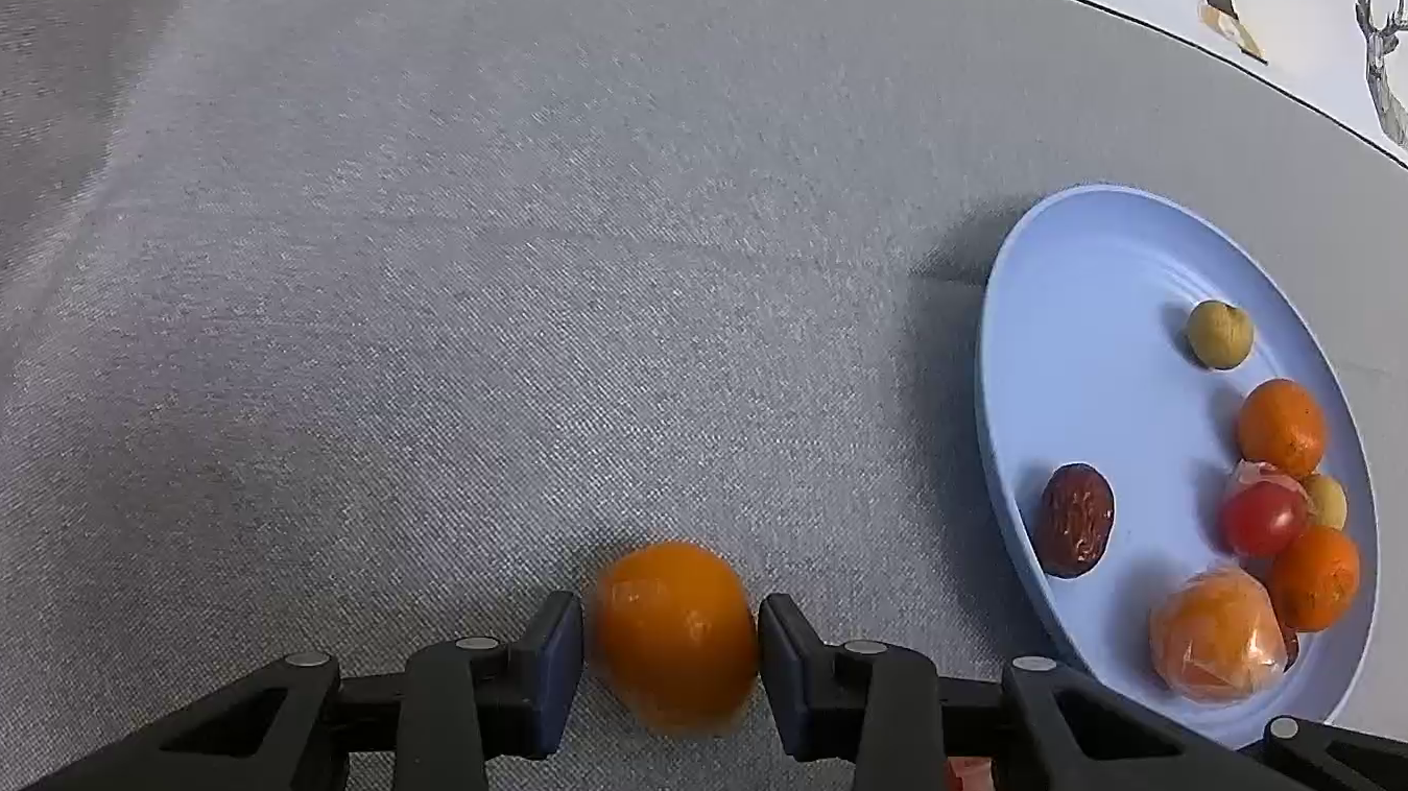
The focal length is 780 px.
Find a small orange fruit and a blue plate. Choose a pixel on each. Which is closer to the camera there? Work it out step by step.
Small orange fruit: pixel (676, 646), depth ~ 14.0 cm
Blue plate: pixel (1089, 373), depth ~ 22.6 cm
Compare the depths: 14.0 < 22.6
Answer: small orange fruit
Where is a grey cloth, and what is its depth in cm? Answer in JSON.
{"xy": [340, 264], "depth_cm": 19.7}
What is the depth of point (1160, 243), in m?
0.245
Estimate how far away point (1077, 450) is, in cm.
21.5
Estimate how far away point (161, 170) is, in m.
0.200
